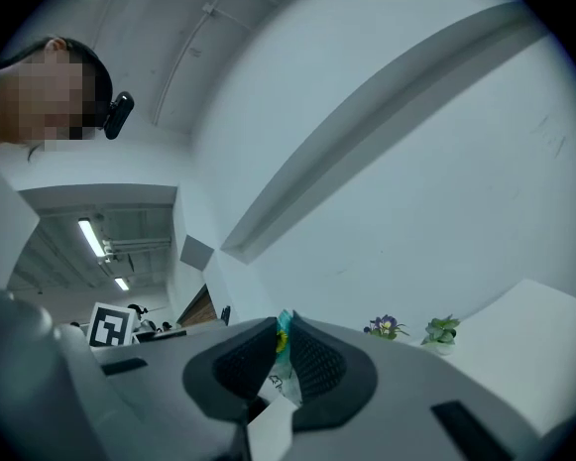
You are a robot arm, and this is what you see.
**Question:** Figure out whether point (224, 234) or point (420, 279) is nearer the camera. Use a full sentence.
**Answer:** Of point (224, 234) and point (420, 279), the one nearer the lens is point (420, 279).

**Question:** Where along the depth axis is point (419, 284), counting from the camera? Use a full sentence.
**Answer:** In this image, the depth of point (419, 284) is roughly 386 millimeters.

**Question:** Give the depth of point (399, 122) relative to the camera. Use a full sentence.
**Answer:** Measured from the camera, point (399, 122) is 413 millimeters away.

